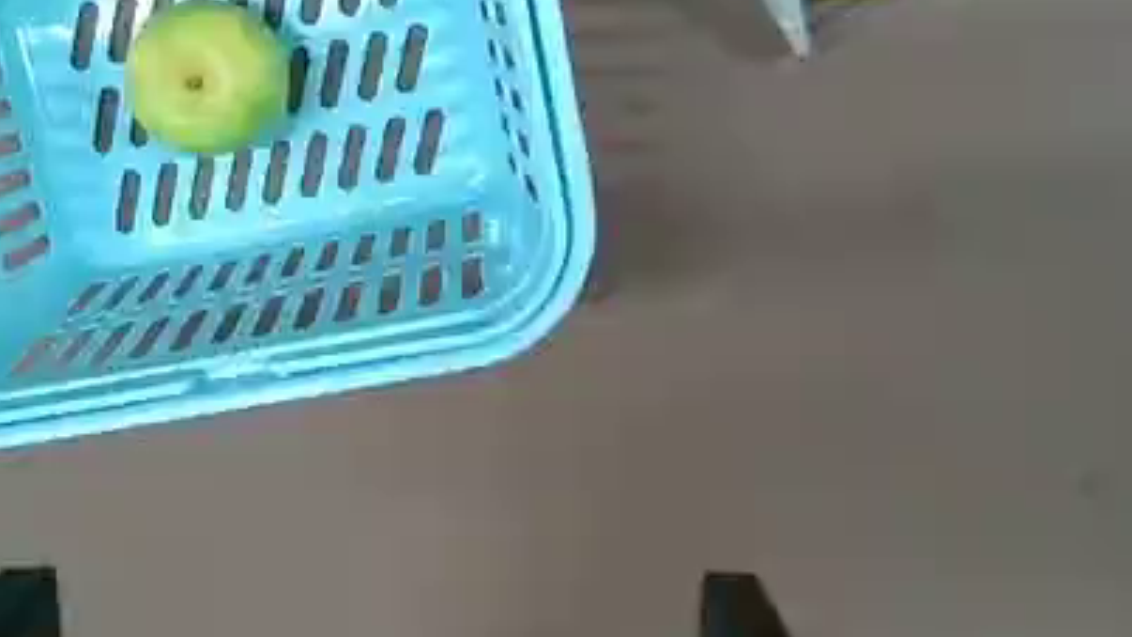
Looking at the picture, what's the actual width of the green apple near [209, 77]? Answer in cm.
I'd put it at 8.2 centimetres.
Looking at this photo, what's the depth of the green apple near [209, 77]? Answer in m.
0.542 metres, roughly.
